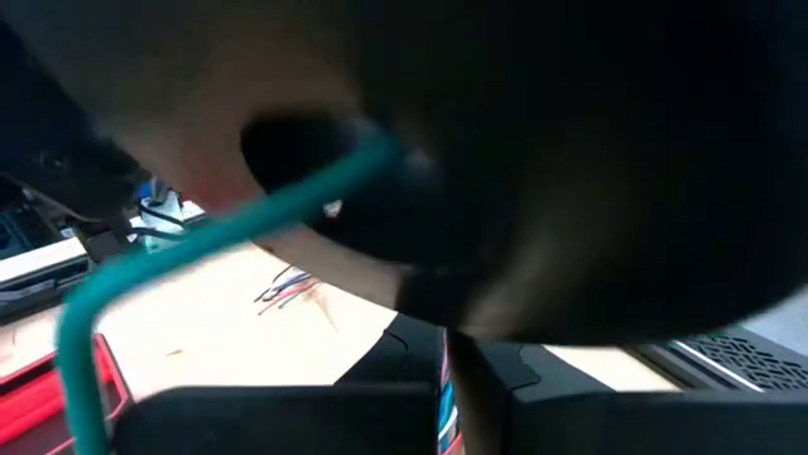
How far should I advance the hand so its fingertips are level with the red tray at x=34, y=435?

Looks like 14.7 centimetres.

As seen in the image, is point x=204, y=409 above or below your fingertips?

In the image, point x=204, y=409 is below the fingertips.

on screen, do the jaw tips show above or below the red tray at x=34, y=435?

The jaw tips appear above the red tray at x=34, y=435 in the image.

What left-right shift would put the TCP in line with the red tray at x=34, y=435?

Maybe 30.4 centimetres to the left.

